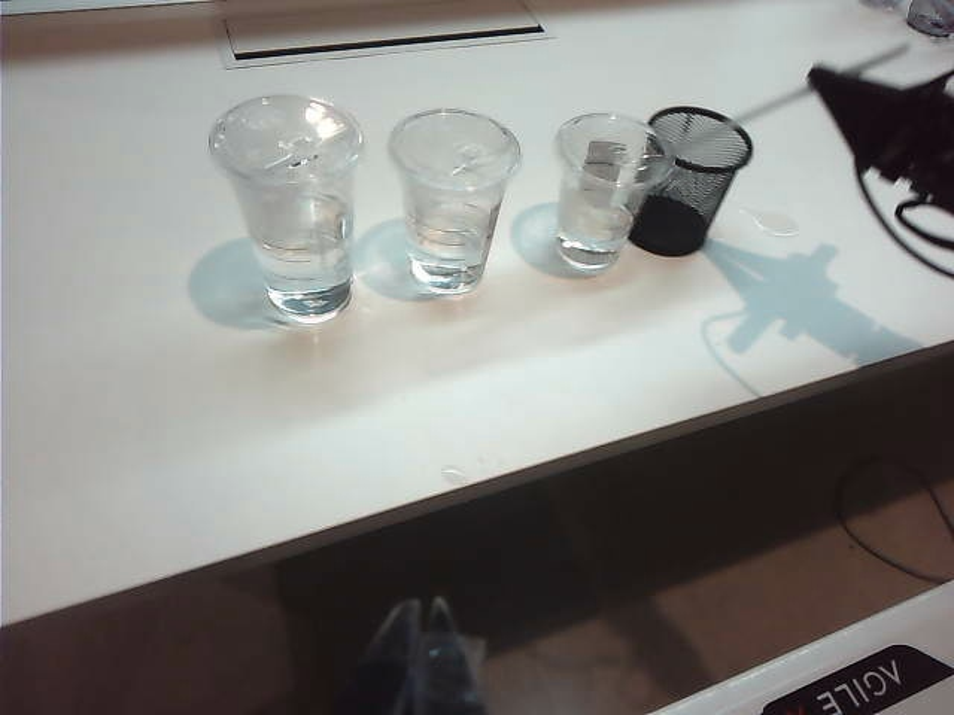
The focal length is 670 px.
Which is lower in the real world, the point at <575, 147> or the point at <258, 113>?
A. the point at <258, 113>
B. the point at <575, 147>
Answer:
B. the point at <575, 147>
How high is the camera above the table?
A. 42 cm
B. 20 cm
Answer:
A. 42 cm
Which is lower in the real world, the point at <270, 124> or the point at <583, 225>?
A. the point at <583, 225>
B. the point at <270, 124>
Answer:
A. the point at <583, 225>
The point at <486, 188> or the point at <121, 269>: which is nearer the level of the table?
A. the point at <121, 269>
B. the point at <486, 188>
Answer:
A. the point at <121, 269>
